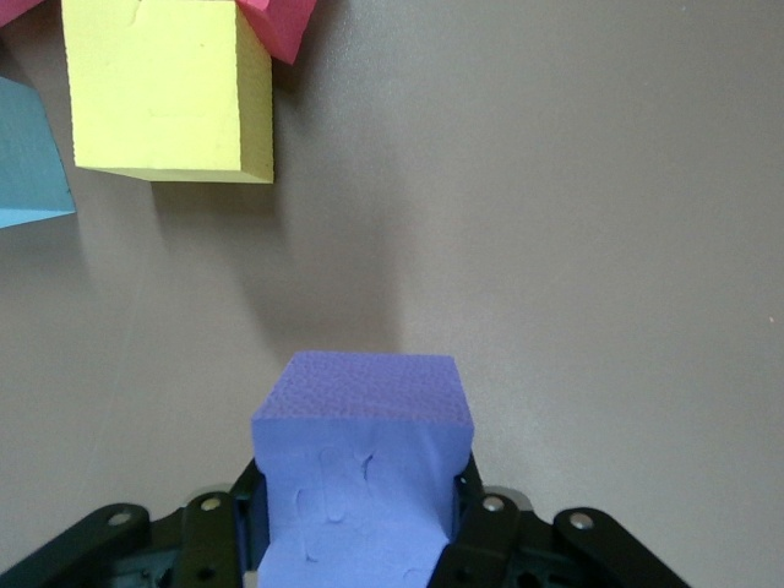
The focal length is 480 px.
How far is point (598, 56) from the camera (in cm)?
23.5
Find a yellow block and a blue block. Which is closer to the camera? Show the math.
Yellow block: at (169, 76), depth ≈ 17.4 cm
Blue block: at (363, 435), depth ≈ 12.8 cm
Comparison: 12.8 < 17.4
Closer: blue block
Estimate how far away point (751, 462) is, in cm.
27.4
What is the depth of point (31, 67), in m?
0.227
